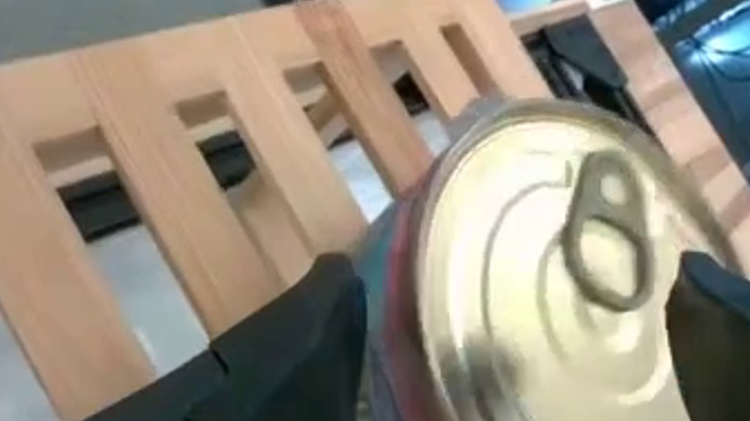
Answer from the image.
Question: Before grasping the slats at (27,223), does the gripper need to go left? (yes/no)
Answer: Yes.

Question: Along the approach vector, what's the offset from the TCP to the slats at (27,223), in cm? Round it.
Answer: 1 centimeter from the fingertips.

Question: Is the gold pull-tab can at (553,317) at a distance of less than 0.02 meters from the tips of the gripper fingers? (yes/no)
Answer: Yes.

